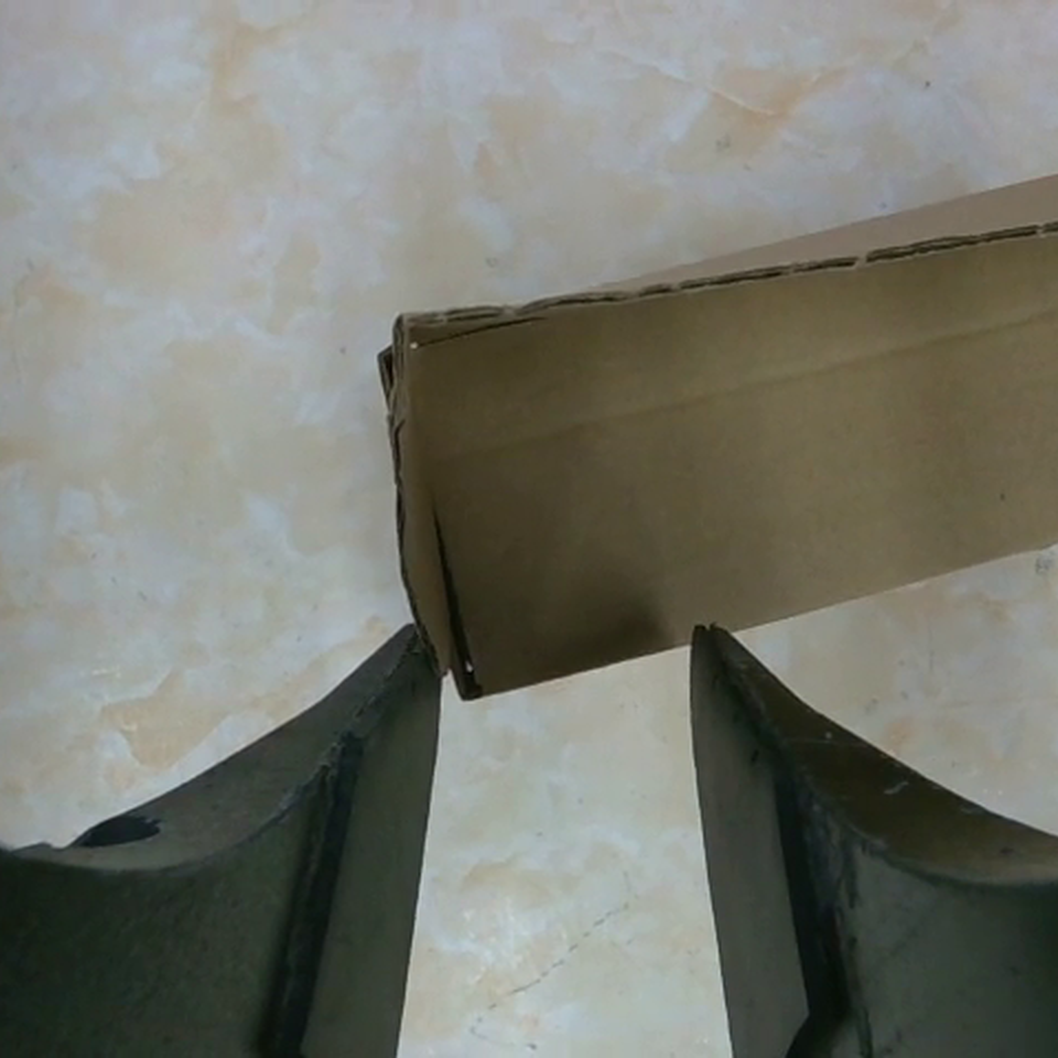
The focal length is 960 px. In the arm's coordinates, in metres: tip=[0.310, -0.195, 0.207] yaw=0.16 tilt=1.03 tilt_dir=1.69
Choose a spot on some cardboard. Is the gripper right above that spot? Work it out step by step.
Cardboard: pixel (966, 380)
Where the gripper would land: (562, 653)
Gap right in the picture ~ 0.067 m
Gap up in the picture ~ 0.046 m
Picture right, in the arm's axes = (cos(yaw), sin(yaw)) = (cos(0.16), sin(0.16)) = (0.987, 0.159)
Picture up, in the arm's axes = (-sin(yaw), cos(yaw)) = (-0.159, 0.987)
Move = gap right * picture right + gap up * picture up = 0.067 * (0.987, 0.159) + 0.046 * (-0.159, 0.987) = (0.059, 0.056) m
Goal = tip + move = (0.310, -0.195) + (0.059, 0.056) = (0.369, -0.139) m
Length of the move = sqrt(0.059**2 + 0.056**2) = 0.081 m
Lined up (within 0.02 m)? 0.081 >= 0.02, so no
